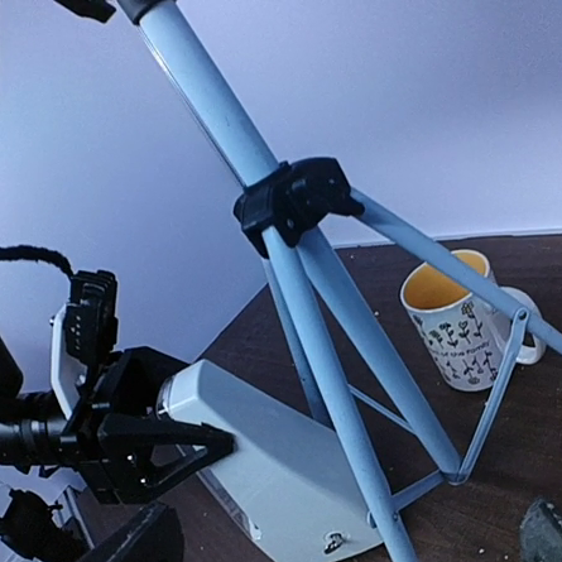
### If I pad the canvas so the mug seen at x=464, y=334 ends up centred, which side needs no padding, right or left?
left

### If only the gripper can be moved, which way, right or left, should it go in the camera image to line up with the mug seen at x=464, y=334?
right

